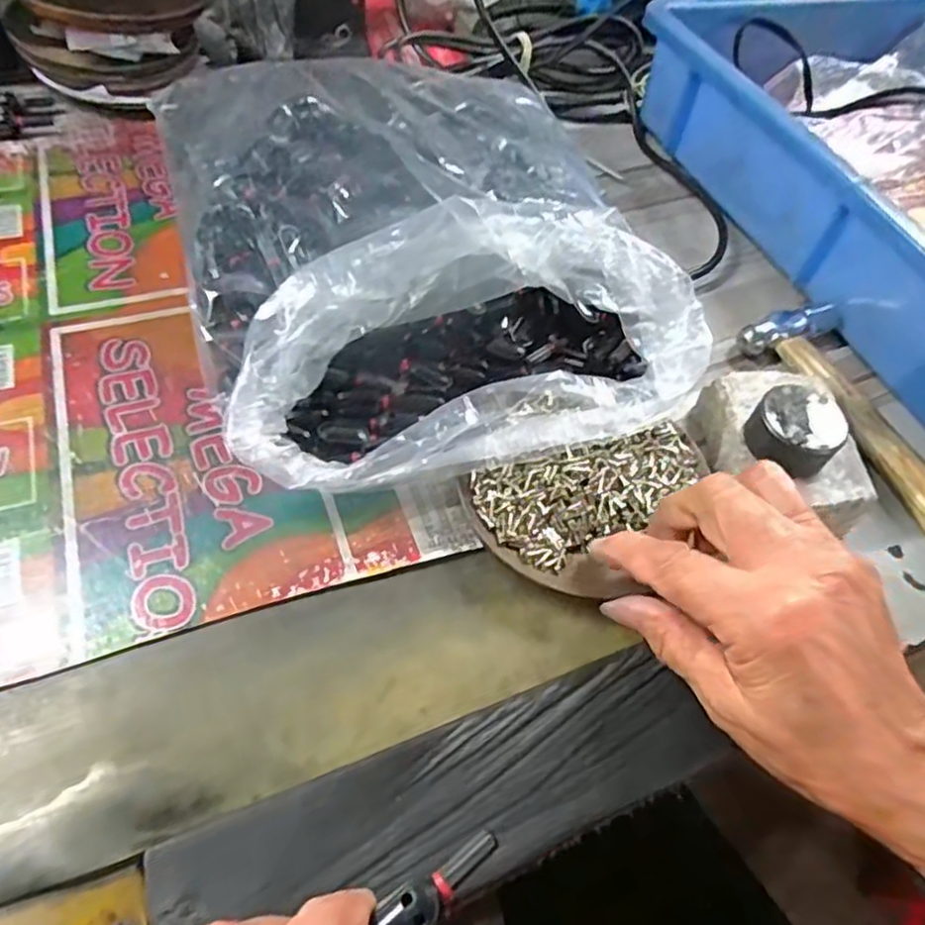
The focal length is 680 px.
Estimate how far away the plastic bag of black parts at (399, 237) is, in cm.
35.3
